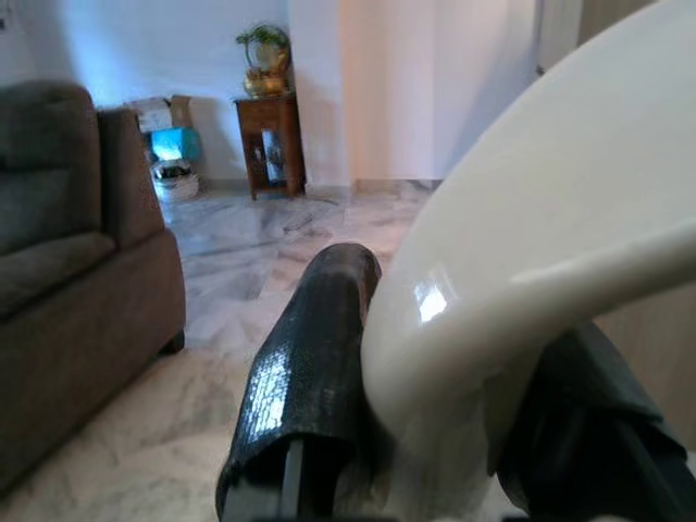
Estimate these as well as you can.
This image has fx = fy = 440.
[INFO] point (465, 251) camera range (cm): 6.1
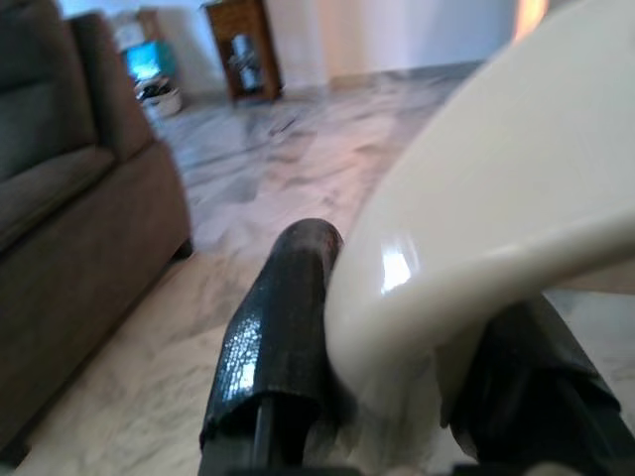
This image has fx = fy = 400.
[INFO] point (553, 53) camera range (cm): 6.4
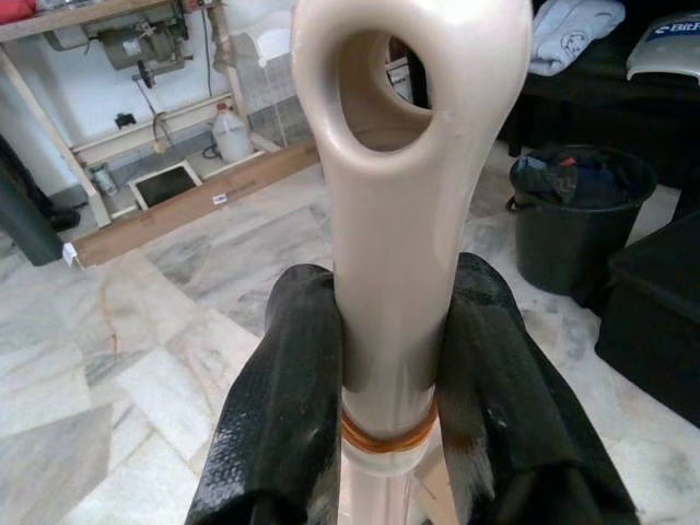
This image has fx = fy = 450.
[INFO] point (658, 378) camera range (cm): 82.0
